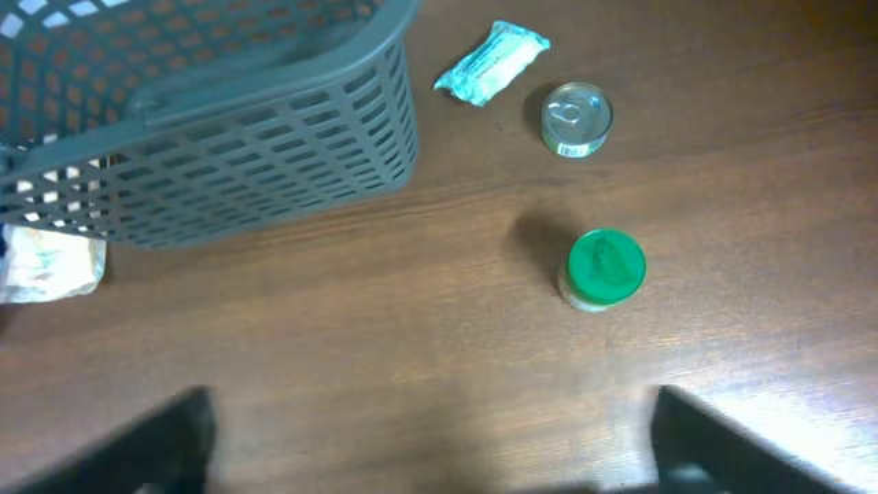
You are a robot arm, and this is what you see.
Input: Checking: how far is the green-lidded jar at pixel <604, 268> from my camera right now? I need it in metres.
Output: About 0.387 metres.
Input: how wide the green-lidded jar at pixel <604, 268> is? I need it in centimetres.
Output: It's about 6.8 centimetres across.
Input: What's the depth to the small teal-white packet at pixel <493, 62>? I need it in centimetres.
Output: Roughly 50.6 centimetres.
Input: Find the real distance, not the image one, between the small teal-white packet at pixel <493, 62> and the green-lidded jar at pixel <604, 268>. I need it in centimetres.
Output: Just about 27.0 centimetres.
